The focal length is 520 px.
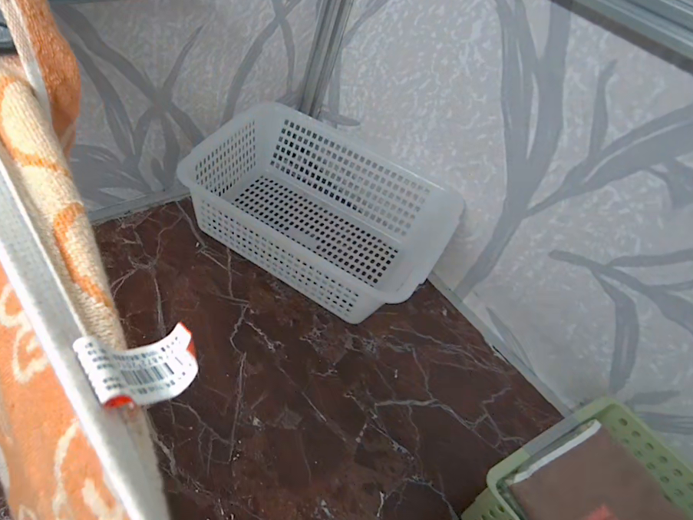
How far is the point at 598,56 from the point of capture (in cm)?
67.7

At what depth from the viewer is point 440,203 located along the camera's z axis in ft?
2.731

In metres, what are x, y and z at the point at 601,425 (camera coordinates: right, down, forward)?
(0.245, 0.163, 0.647)

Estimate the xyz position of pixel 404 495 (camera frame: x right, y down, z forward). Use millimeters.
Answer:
(55, 245, 616)

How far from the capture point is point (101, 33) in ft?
2.122

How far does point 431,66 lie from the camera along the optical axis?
814 mm

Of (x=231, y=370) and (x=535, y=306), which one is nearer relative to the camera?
(x=231, y=370)

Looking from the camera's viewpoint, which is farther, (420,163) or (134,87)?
(420,163)

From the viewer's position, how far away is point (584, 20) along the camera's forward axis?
0.676 meters

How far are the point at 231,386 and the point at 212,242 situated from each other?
236 millimetres

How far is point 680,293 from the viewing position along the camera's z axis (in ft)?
2.259

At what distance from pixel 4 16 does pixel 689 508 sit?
2.466 feet

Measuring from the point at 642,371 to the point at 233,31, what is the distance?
26.23 inches

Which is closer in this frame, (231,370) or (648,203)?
(231,370)

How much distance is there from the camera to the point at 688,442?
721mm

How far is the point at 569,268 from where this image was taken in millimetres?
763

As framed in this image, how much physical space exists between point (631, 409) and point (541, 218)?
0.769 ft

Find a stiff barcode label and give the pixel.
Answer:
(141, 370)
